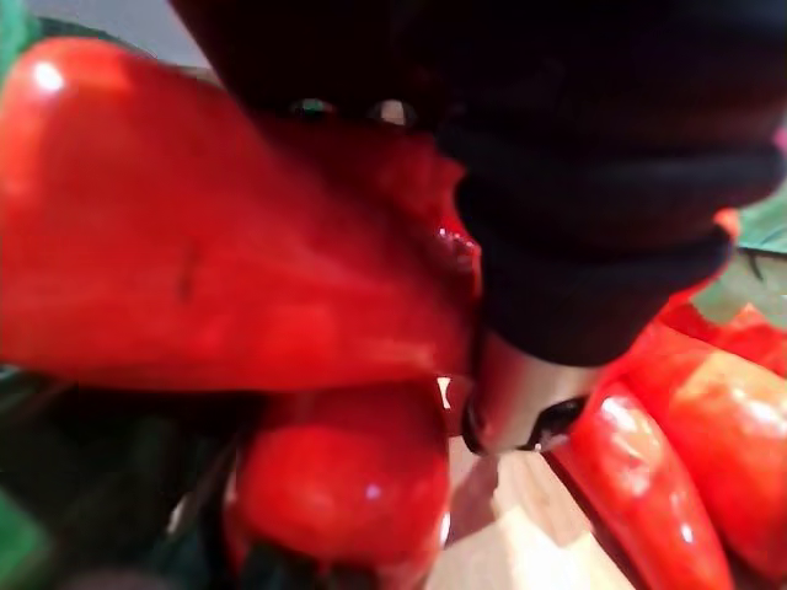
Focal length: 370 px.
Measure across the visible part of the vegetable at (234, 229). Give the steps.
Actual size ≈ 5.1 cm
Endpoints: (233, 387), (236, 107)
Apparent size = √((236 − 233)² + (387 − 107)²) = 280 px
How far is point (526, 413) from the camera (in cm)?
8.0
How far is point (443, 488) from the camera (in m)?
0.08
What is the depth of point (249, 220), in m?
0.06
